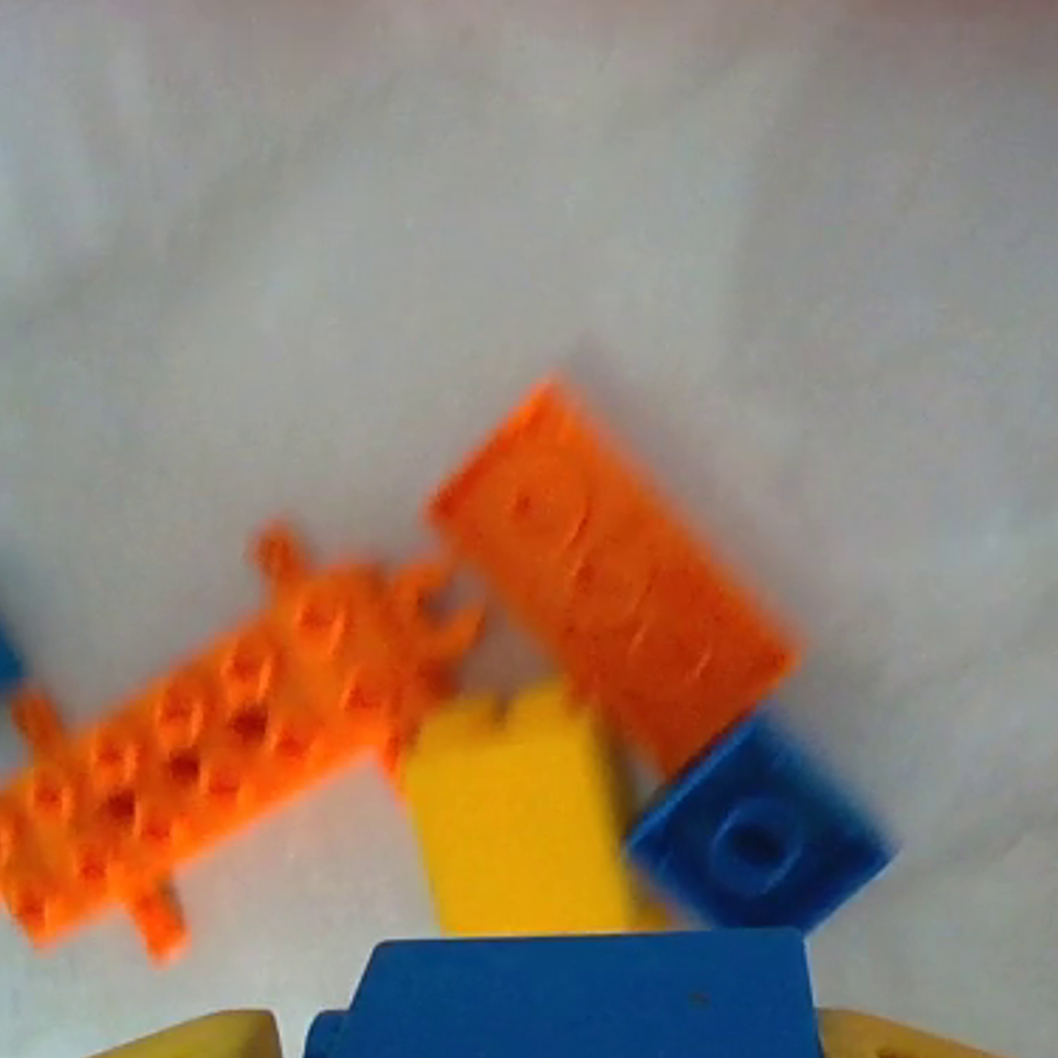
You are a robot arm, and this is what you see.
- Taking min over x of the image's centre point and the small blue brick at x=751, y=839, which would be picked, the centre or the object?
= the centre
- Put a dot at the midpoint of the yellow block at x=514, y=794 and the small blue brick at x=751, y=839: is the yellow block at x=514, y=794 to the dot's right or left?
= left
